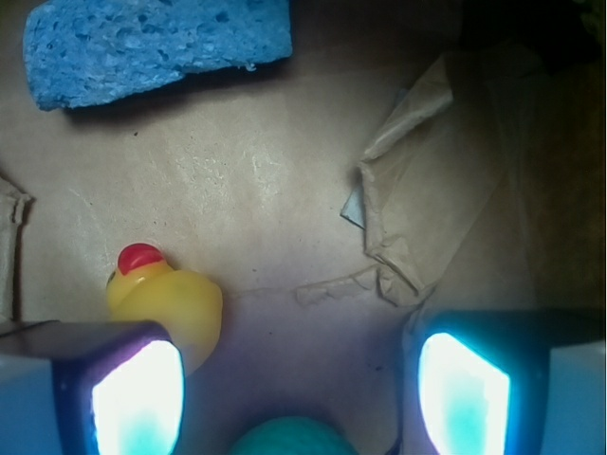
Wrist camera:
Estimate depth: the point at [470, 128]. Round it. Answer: ~0.10 m.
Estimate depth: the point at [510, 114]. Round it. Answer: ~0.09 m.
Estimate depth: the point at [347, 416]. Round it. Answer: ~0.09 m.
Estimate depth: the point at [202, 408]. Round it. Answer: ~0.09 m.
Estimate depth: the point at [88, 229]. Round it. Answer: ~0.09 m.
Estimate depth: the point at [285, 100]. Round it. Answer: ~0.09 m.
